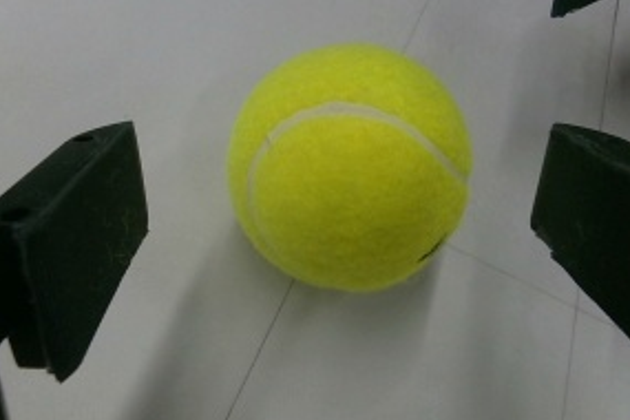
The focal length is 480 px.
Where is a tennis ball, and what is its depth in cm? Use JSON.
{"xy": [350, 160], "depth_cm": 10.3}
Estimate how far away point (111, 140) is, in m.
0.088
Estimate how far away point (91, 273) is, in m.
0.081
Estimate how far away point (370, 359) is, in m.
0.143
